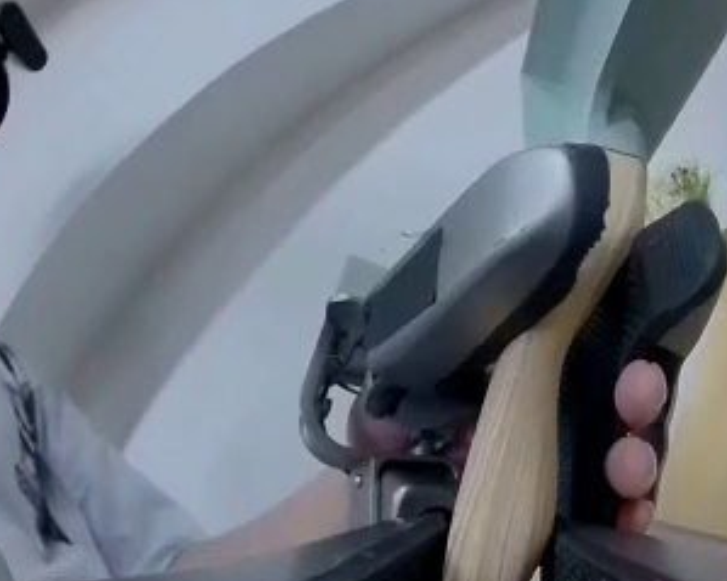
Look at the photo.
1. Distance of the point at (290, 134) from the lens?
That's 64.1 cm.
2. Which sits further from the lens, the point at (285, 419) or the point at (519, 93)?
The point at (519, 93) is the farther one.
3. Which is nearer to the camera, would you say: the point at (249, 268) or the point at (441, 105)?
The point at (249, 268) is the nearer one.
